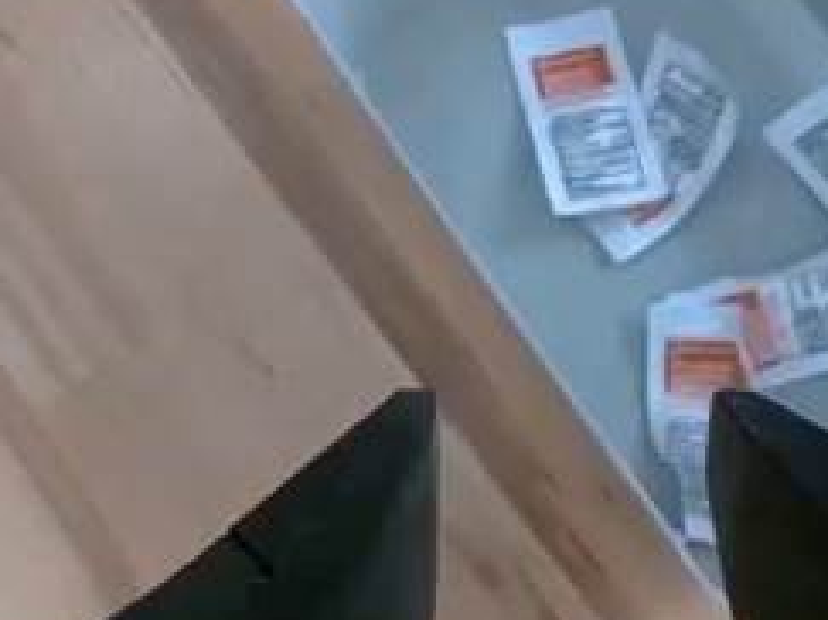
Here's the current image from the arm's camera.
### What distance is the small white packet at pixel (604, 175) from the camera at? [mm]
Roughly 301 millimeters.

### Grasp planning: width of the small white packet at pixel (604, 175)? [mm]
Roughly 32 millimeters.

